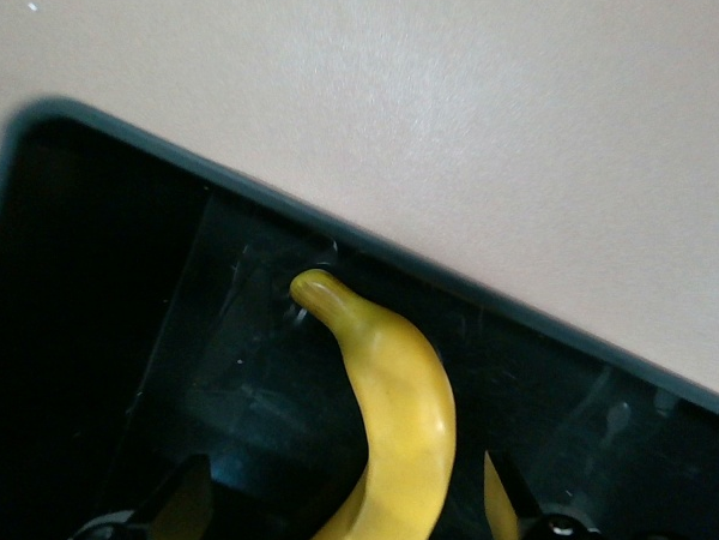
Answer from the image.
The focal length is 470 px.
planar gripper move to the banana seen at (x=382, y=525) (m; use signs: + is left and down)	[-0.011, +0.034]
